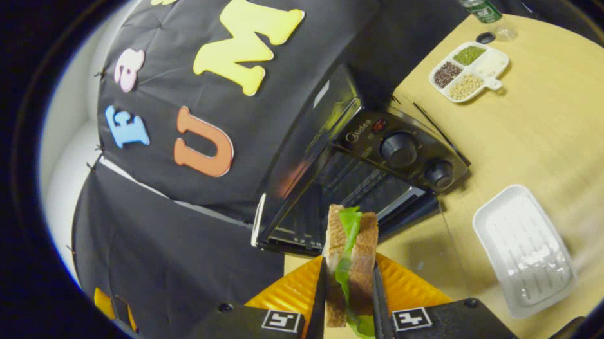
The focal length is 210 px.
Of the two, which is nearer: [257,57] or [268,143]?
[257,57]

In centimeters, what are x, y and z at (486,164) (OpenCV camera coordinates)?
(23.4, -1.0, 18.7)

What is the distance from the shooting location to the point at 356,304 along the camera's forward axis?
93mm

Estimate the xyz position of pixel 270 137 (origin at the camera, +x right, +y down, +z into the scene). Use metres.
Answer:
(-0.107, -0.118, 0.680)

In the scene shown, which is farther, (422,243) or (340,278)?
(422,243)

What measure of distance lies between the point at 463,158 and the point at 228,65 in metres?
0.663

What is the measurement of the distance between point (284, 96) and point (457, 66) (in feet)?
1.540

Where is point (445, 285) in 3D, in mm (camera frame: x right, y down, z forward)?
(172, 171, 174)

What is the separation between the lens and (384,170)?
8.45 inches

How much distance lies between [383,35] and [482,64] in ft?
1.004

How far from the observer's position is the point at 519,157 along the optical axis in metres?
0.139

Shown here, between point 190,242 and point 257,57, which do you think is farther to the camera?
point 190,242

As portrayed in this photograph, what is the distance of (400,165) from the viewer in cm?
19.1

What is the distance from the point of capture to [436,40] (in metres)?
0.370

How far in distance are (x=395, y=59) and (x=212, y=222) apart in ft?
3.203

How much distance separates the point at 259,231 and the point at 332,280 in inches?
10.59

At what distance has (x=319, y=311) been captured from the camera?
7.3 cm

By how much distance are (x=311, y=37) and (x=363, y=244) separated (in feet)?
1.875

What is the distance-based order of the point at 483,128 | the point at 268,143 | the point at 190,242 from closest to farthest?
the point at 483,128, the point at 268,143, the point at 190,242

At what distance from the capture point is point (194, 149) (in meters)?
0.756

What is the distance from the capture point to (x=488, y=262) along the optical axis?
13.5 centimetres

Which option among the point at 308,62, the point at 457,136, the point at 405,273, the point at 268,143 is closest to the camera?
the point at 405,273

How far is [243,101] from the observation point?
609 millimetres
